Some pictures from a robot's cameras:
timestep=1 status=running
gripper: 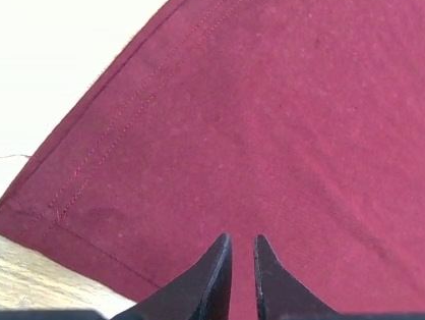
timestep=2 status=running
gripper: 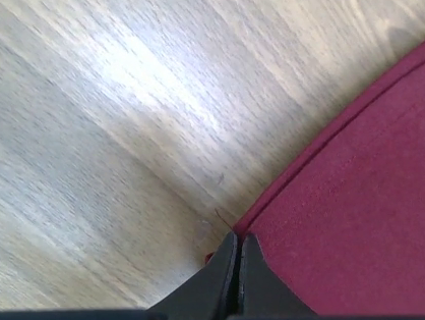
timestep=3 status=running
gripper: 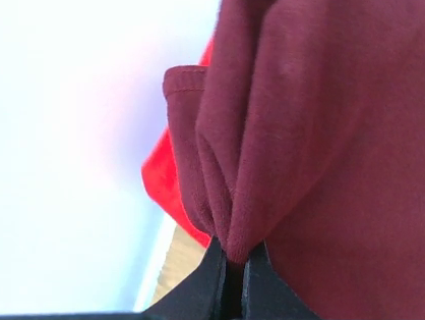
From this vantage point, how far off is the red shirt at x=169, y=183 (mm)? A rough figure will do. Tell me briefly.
Somewhere near 352 millimetres.
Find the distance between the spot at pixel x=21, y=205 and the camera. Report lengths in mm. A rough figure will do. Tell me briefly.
It's roughly 336 millimetres from the lens.
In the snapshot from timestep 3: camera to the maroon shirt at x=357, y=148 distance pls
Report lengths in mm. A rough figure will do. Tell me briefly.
Roughly 164 millimetres.
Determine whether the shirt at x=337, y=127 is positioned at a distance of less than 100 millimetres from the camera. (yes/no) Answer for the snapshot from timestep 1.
no
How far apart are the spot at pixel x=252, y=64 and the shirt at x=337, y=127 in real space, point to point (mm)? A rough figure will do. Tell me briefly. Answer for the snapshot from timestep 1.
approx 77 millimetres
